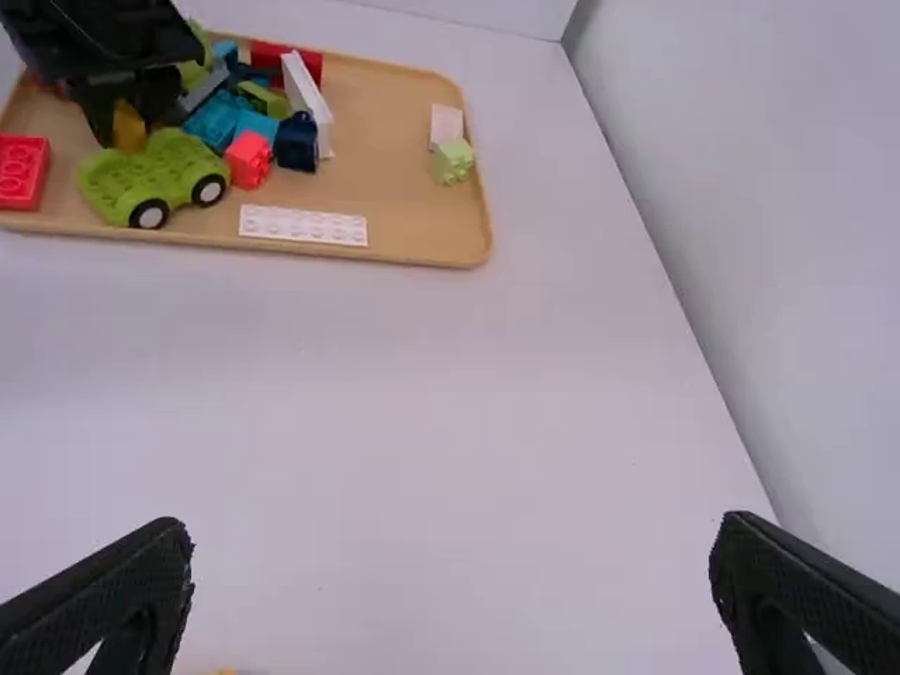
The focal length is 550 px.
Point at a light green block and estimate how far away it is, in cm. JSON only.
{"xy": [453, 161], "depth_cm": 49.3}
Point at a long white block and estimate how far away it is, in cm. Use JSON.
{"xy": [303, 227], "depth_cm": 42.5}
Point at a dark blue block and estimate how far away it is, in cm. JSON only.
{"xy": [297, 141], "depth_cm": 44.5}
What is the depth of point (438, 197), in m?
0.500
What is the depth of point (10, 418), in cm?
30.9
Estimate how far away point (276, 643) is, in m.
0.285
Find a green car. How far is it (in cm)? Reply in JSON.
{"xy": [152, 175], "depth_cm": 39.4}
